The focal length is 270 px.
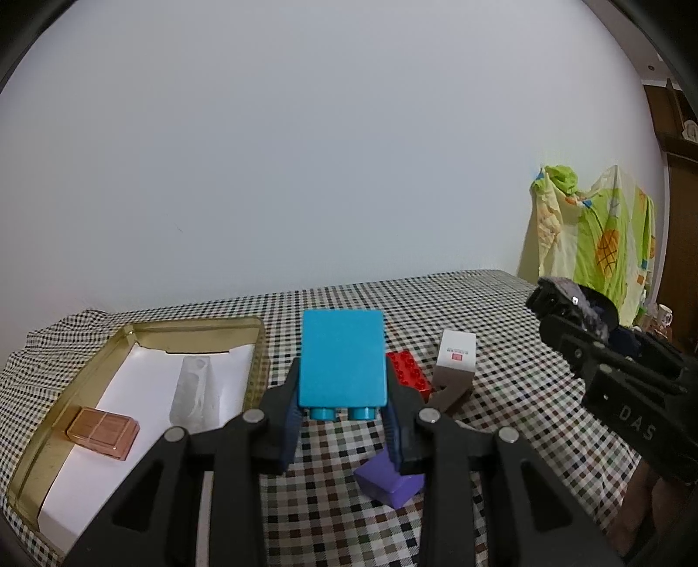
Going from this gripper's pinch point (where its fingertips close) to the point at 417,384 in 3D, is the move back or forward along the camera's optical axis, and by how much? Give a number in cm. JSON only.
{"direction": "forward", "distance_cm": 6.1}

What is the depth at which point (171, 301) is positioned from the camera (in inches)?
15.03

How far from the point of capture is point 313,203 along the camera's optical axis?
0.389m

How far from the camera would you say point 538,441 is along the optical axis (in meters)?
0.136

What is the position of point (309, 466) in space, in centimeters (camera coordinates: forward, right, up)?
(14.5, -2.1, -10.8)

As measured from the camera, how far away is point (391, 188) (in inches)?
16.03

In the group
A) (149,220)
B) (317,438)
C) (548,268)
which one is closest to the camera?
(317,438)

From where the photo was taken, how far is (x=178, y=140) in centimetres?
29.0

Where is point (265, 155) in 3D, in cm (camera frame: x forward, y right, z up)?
(33.9, -11.2, 20.5)

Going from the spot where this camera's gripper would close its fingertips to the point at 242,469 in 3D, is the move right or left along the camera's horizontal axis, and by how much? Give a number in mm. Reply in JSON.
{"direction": "left", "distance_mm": 24}

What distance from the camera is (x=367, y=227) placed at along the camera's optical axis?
426mm

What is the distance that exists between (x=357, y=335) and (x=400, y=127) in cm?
40.2

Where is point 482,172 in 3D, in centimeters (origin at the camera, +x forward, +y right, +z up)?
(43.2, 27.5, 24.4)

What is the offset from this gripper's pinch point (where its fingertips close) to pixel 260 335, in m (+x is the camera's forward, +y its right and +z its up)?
(0.082, -0.067, 0.002)

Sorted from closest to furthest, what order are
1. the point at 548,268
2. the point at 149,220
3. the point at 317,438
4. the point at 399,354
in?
1. the point at 317,438
2. the point at 399,354
3. the point at 149,220
4. the point at 548,268

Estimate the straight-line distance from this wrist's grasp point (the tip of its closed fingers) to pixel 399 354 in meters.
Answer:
0.119

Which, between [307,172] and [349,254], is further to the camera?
[349,254]

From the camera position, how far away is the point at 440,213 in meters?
0.447

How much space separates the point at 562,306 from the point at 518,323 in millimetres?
204

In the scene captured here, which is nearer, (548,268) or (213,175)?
(213,175)

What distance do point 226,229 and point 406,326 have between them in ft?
0.963

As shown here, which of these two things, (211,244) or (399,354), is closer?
(399,354)

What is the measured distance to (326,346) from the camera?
3.87 inches

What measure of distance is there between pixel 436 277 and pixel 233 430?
18.38 inches

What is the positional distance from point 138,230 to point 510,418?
20.65 inches

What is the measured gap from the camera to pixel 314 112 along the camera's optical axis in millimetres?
326

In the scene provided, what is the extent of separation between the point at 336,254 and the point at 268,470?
1.266 feet
